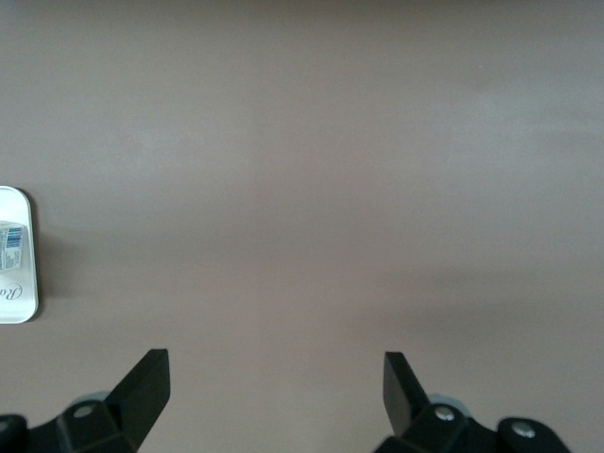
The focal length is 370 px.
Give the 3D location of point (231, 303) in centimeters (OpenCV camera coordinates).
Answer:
(-11.8, 12.3, 59.3)

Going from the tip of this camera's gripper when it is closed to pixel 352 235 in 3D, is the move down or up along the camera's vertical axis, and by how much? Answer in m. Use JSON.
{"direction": "up", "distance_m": 0.048}

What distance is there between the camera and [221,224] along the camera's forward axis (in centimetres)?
58.0

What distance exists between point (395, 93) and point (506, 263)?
1.071 feet

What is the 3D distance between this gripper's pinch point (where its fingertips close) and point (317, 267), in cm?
42.6

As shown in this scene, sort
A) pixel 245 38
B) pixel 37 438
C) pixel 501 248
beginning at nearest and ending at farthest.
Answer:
pixel 37 438
pixel 245 38
pixel 501 248

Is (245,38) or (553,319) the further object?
(553,319)

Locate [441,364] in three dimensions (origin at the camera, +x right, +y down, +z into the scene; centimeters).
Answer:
(22.8, 22.8, 60.6)

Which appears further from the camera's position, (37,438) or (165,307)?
(165,307)

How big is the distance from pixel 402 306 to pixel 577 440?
38.7 cm

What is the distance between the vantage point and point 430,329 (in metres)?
0.600

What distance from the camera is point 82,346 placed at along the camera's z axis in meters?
0.599

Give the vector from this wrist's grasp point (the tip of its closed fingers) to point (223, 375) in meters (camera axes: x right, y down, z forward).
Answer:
(-0.124, 0.185, 0.442)

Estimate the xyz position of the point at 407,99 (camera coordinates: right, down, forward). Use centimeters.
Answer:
(15.9, -19.9, 56.4)

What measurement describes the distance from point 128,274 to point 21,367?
24.4 cm

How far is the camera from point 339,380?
60.8cm

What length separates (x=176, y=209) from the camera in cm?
57.7

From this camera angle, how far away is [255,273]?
58.9cm

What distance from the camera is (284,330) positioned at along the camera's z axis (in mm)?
598

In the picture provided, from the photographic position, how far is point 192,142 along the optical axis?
567mm

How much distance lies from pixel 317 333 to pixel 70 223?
0.435 m

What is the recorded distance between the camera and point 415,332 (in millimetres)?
600

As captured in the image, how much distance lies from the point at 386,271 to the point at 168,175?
1.242 ft

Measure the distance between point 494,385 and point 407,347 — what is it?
0.539 ft

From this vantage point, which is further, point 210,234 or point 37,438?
point 210,234

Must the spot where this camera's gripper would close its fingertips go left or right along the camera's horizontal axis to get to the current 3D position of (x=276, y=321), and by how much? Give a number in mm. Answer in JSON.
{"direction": "left", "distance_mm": 34}

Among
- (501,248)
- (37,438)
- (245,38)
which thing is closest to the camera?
(37,438)
